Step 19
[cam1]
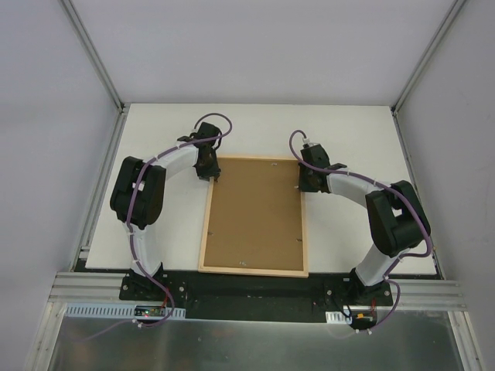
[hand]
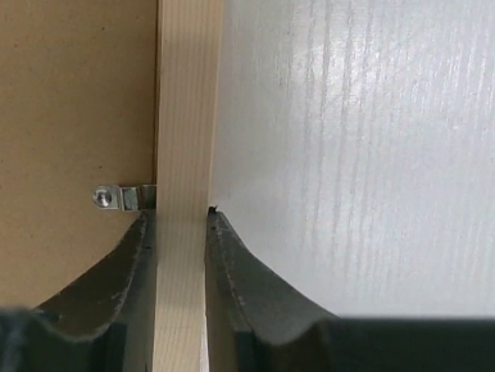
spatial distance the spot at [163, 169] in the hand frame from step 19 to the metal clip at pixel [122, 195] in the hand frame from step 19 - 23 mm
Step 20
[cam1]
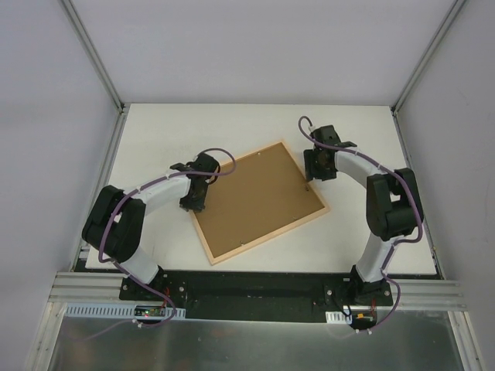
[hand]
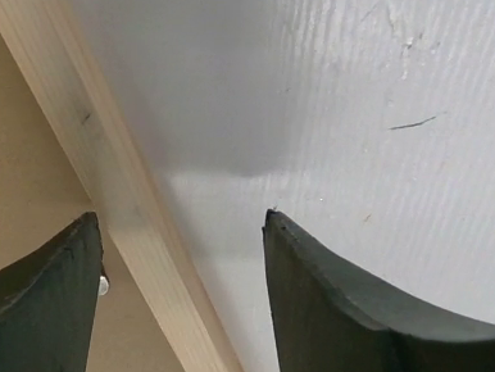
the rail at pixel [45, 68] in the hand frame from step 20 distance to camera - 125 mm
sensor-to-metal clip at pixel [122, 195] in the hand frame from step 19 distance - 154 mm
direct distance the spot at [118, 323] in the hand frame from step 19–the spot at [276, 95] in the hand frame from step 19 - 97 mm
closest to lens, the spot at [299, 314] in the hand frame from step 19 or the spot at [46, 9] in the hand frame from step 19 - the spot at [299, 314] in the hand frame from step 19
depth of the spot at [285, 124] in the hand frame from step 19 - 152 mm
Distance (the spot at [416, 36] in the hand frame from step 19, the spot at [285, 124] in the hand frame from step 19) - 44 mm
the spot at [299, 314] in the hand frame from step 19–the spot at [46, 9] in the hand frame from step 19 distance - 113 mm
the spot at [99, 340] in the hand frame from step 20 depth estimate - 191 mm
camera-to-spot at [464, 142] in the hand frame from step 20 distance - 173 mm
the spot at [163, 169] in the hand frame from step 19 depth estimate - 138 mm
